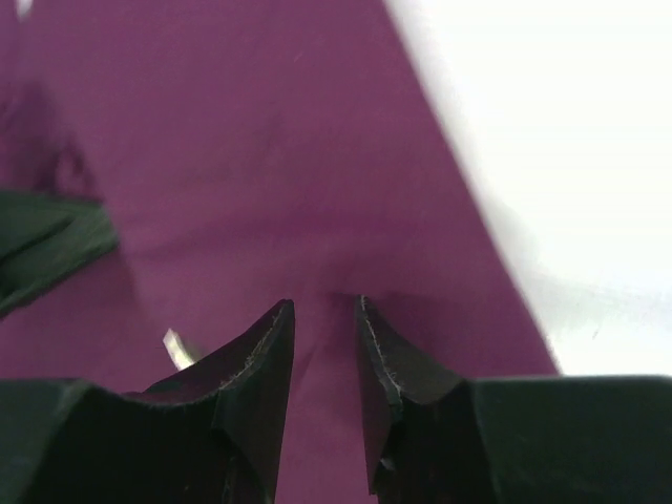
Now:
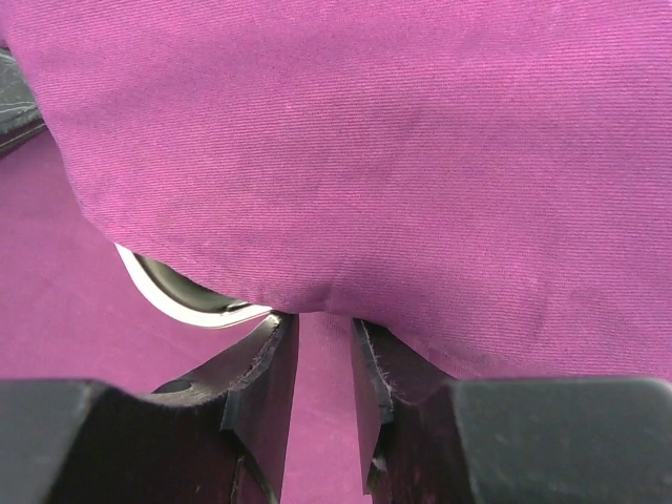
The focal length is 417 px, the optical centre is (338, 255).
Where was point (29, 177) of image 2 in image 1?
[77, 290]
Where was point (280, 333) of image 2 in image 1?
on the gripper
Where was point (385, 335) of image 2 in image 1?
on the gripper
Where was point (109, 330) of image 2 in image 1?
hidden
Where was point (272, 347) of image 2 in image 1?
on the gripper
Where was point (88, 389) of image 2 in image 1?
on the gripper
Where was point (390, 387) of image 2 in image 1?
on the gripper
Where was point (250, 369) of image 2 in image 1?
on the gripper
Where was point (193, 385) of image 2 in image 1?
on the gripper
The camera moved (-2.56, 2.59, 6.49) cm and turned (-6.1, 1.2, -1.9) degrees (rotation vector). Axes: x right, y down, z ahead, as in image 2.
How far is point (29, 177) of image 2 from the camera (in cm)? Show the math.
In image 1: (77, 290)
Lens distortion: small
With the camera's turn undone = (77, 290) rotated by (6.1, -1.2, 1.9) degrees = (65, 237)
Shift in y = 237 - 177 = 60 px
Pixels from centre = 237 - 255 = -18 px
Depth = (focal length * move down - pixels from centre * move ahead) / shift = (417 * 2.59 - (-18) * 6.49) / 60 = (1080.03 - (-116.82)) / 60 = 1196.85 / 60 = 19.9 cm
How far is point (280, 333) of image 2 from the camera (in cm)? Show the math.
In image 1: it moves with the camera, so can't triangulate
Depth by eye ~ 11.0 cm
